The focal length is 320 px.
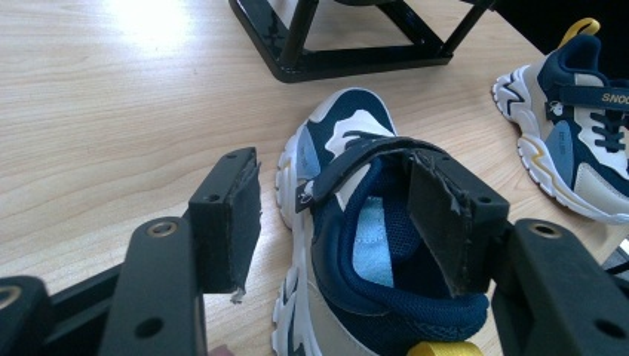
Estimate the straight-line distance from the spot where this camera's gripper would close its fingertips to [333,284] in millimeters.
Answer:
54

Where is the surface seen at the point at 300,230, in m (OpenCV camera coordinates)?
(-0.008, 0.031, 0.192)

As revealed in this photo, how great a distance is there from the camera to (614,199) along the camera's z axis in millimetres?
305

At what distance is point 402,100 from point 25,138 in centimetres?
32.1

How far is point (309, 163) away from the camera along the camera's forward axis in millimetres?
205

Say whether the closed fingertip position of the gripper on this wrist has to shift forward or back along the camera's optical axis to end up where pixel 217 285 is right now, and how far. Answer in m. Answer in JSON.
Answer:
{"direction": "back", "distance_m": 0.025}

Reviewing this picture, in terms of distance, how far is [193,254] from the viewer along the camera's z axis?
0.222 ft

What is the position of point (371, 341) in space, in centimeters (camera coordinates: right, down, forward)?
(2.2, 6.2, 12.1)

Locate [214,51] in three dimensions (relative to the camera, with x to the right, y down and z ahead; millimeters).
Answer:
(-92, -116, 294)

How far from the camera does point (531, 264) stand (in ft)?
0.199

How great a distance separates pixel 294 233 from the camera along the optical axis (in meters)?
0.202

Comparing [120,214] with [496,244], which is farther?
[120,214]

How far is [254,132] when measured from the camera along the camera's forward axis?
25.8 centimetres

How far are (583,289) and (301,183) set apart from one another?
0.524 feet

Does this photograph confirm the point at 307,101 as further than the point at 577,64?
No

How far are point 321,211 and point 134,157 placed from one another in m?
0.137

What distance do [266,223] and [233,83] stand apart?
0.435 feet

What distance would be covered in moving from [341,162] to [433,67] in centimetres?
31.9

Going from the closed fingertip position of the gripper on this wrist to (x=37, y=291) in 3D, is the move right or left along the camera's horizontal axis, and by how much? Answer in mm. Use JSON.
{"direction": "left", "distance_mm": 53}

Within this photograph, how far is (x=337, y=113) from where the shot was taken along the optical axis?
233 mm

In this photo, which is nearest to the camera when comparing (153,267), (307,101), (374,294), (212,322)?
(153,267)

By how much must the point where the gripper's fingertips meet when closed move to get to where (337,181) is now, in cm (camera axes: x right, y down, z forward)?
(0.7, 0.6, 4.9)

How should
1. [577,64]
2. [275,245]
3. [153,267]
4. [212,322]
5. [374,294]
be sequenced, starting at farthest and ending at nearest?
1. [577,64]
2. [275,245]
3. [212,322]
4. [374,294]
5. [153,267]

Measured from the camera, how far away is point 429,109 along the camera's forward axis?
36.0 cm

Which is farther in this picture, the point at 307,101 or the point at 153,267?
the point at 307,101

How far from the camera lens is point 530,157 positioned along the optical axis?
1.169 ft

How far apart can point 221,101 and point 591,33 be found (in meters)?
0.411
